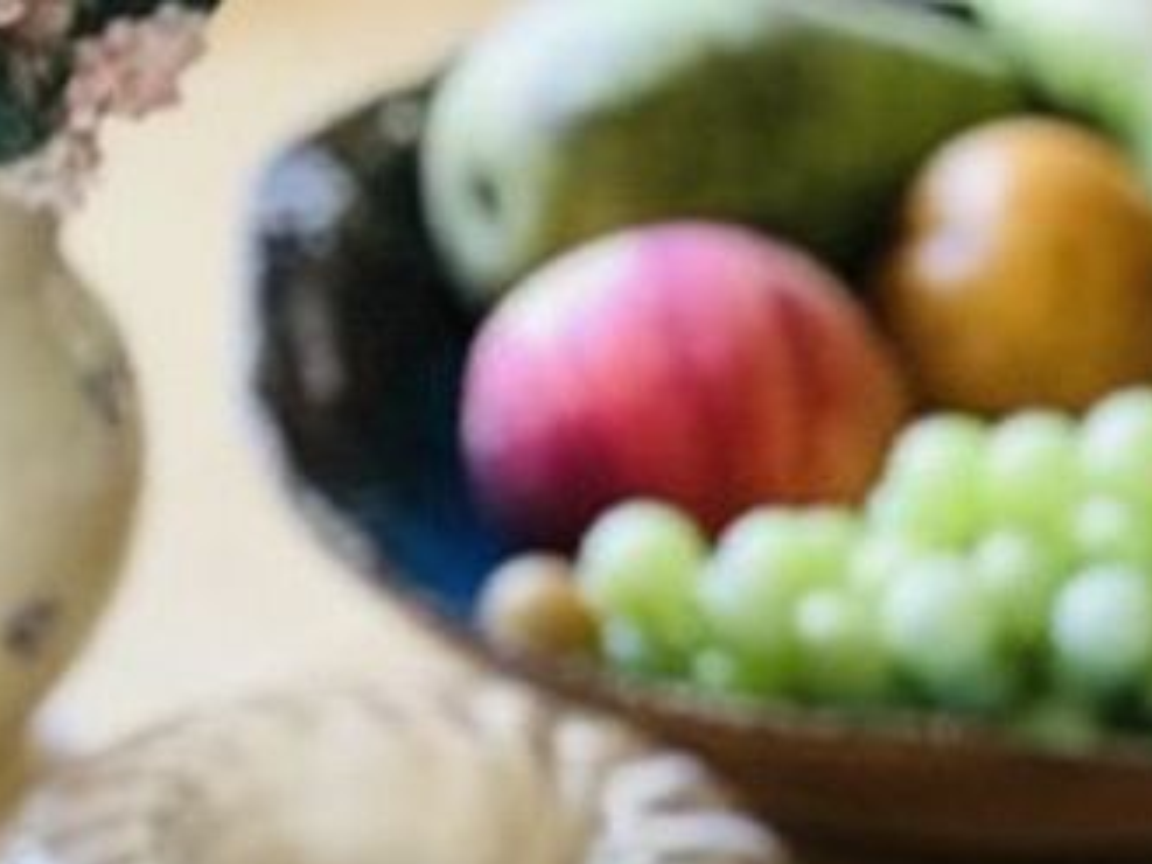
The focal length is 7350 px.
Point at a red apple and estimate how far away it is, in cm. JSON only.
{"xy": [674, 383], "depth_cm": 114.1}
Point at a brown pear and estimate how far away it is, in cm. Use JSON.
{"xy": [1055, 281], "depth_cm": 115.2}
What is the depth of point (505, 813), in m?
1.103
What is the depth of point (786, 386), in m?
1.143
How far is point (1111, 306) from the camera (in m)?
1.151
